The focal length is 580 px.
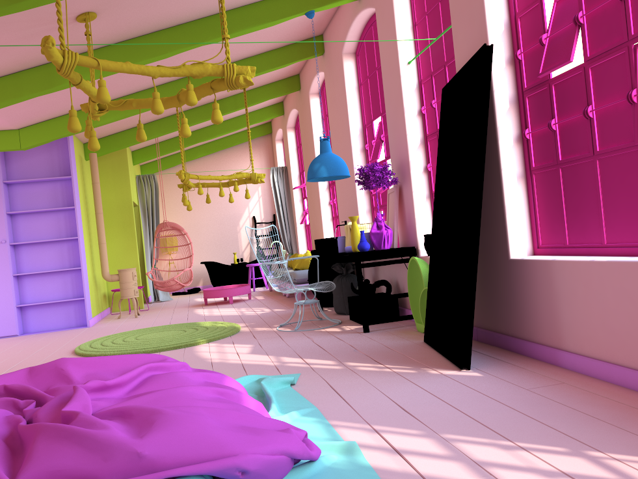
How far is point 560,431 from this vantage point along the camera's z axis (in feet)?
8.71

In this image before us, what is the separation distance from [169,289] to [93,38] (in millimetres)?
5518

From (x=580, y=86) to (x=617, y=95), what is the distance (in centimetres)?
34

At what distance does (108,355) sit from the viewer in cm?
596

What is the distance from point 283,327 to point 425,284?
2.14m

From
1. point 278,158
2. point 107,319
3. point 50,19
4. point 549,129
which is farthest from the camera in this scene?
point 278,158

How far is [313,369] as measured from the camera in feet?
14.5

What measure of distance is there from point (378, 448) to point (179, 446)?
1.06 metres

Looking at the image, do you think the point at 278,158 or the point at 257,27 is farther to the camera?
the point at 278,158

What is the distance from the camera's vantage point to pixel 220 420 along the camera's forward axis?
7.67 ft

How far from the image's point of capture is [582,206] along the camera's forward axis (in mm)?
3778

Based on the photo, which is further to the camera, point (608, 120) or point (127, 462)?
point (608, 120)

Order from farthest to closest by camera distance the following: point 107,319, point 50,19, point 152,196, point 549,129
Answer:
point 152,196, point 107,319, point 50,19, point 549,129

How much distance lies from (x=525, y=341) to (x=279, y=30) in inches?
222

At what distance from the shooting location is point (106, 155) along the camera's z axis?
1104cm

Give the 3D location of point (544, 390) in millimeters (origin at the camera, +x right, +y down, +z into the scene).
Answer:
(1292, 865, 3318)

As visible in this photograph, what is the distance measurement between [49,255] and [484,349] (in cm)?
711

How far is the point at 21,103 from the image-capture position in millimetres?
7044

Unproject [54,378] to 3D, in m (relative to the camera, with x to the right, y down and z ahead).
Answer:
(-1.38, 0.72, 2.99)

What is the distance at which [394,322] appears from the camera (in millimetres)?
6316

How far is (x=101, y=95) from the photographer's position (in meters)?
4.17

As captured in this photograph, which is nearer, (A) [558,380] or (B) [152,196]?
(A) [558,380]

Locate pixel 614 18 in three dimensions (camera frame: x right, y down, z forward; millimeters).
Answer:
(1702, -1270, 3339)
